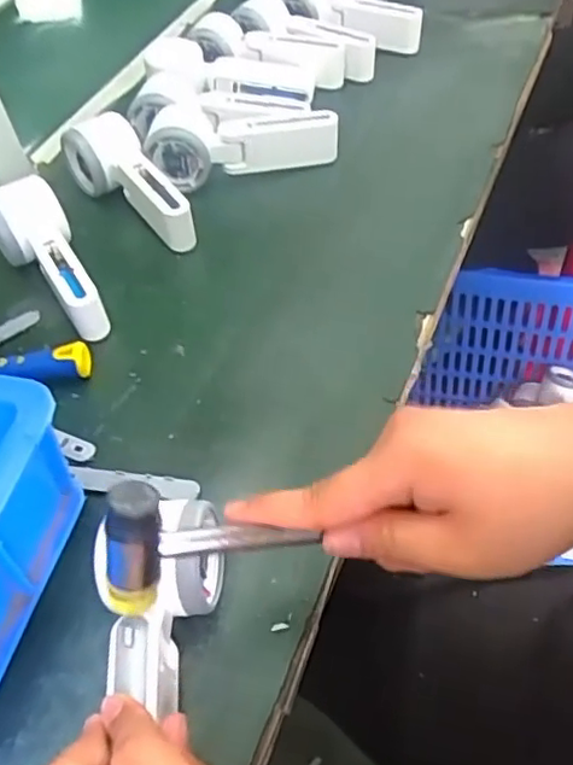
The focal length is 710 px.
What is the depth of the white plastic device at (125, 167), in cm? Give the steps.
Edge pixels: (81, 121), (181, 253)
Real size ~ 13.9 cm
Size in pixels = sqrt((181 - 81)**2 + (253 - 121)**2) = 166 px
Distance from the camera = focal length * real size / size in pixels = 710 * 13.9 / 166 = 59.5 cm
